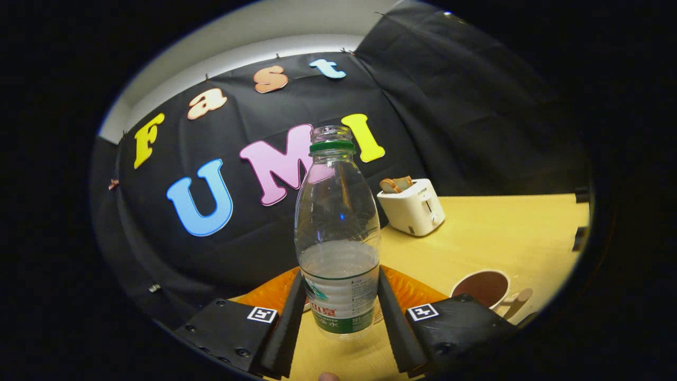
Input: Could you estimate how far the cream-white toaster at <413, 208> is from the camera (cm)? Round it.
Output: 44 centimetres
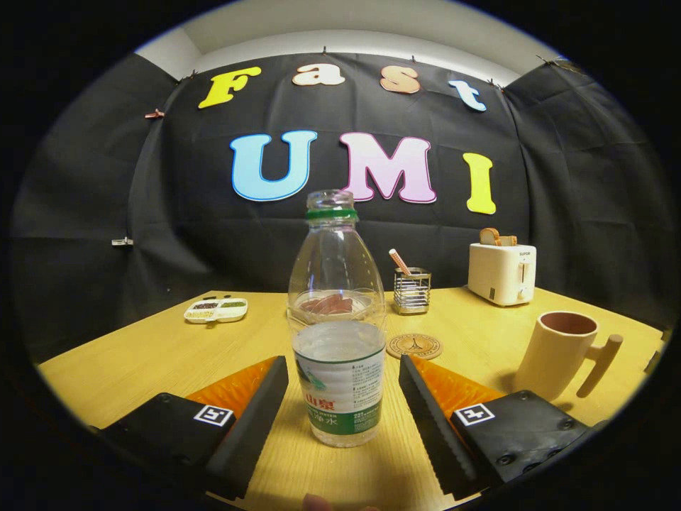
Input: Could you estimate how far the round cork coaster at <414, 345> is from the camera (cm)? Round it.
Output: 33 centimetres
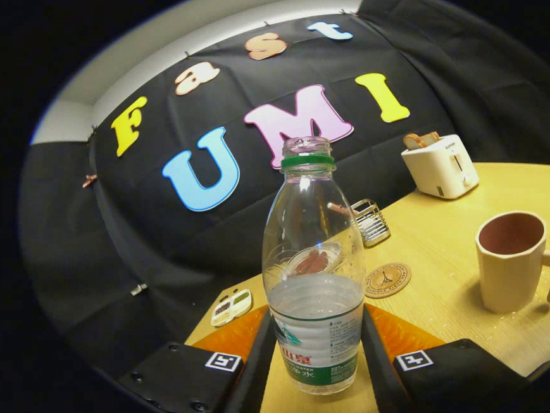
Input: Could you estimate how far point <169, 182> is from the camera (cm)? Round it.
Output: 79 centimetres
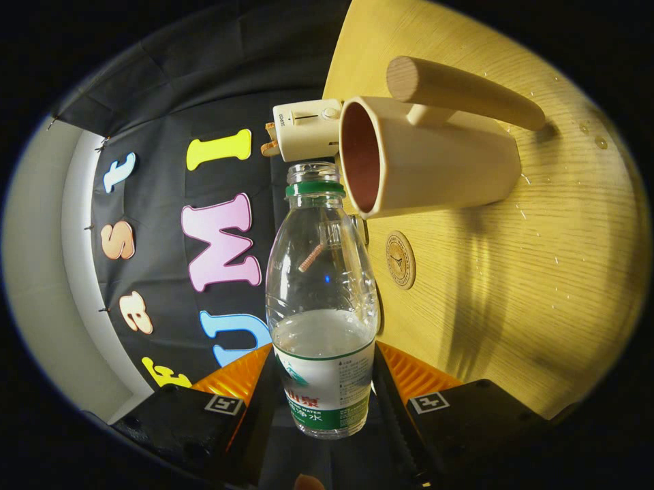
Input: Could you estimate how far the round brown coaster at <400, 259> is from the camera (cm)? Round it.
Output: 35 centimetres
